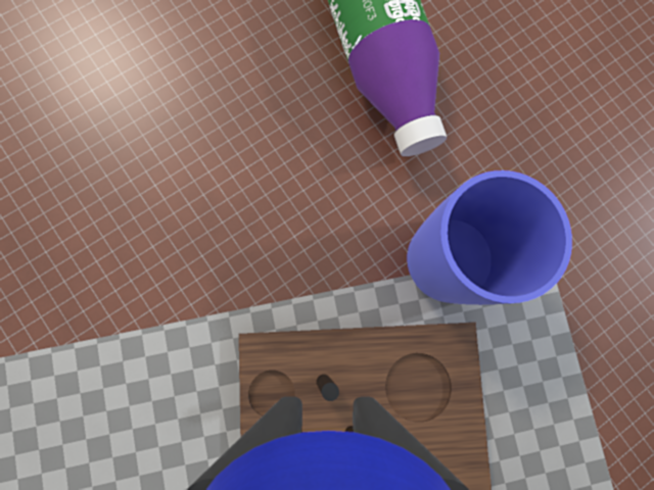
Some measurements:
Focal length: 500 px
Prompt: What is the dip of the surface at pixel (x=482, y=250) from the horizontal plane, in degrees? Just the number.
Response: 1

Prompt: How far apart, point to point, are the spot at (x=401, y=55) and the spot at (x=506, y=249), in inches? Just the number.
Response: 5.2

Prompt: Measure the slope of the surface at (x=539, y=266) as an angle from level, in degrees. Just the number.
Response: 89

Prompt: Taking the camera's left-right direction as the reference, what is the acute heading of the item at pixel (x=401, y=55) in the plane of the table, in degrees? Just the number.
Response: 73

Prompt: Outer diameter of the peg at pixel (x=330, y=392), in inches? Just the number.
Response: 0.4

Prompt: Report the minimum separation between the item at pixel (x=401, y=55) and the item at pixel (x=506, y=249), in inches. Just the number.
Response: 1.6

